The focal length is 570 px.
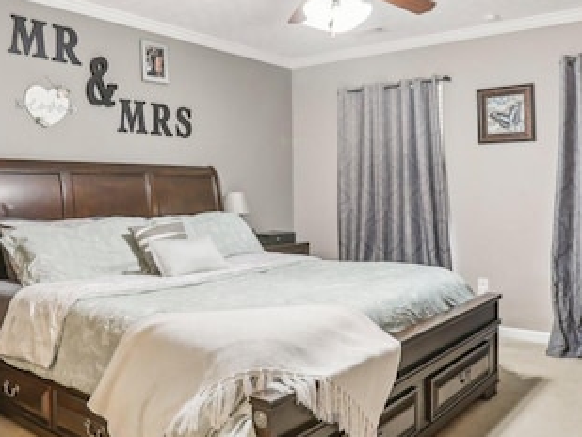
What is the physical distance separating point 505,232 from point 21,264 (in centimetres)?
364

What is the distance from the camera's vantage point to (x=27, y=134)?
3763 millimetres

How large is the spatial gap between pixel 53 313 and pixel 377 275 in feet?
5.56

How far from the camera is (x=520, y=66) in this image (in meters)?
4.58

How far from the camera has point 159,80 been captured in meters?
4.56

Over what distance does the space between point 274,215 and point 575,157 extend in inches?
107

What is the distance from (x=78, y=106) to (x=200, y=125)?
118 centimetres

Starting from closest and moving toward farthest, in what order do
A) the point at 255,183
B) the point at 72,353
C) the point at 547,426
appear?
the point at 72,353, the point at 547,426, the point at 255,183

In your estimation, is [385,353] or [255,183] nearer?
[385,353]

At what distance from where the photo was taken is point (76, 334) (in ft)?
8.33

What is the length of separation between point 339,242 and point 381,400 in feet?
11.1

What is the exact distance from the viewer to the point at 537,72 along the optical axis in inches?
177

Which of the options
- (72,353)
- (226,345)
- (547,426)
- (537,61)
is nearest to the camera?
(226,345)

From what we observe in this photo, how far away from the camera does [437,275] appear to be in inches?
130

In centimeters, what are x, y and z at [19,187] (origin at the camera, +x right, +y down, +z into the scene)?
(-174, -20, 361)

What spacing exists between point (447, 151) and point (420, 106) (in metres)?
0.46

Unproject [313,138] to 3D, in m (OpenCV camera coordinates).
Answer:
(0.23, -0.82, 5.79)

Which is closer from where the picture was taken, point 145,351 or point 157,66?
point 145,351

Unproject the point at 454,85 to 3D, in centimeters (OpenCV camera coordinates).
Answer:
(140, -115, 491)

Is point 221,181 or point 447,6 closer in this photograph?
point 447,6

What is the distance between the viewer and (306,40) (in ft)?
16.6

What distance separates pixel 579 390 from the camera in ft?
11.7

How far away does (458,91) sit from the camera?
4.89 metres
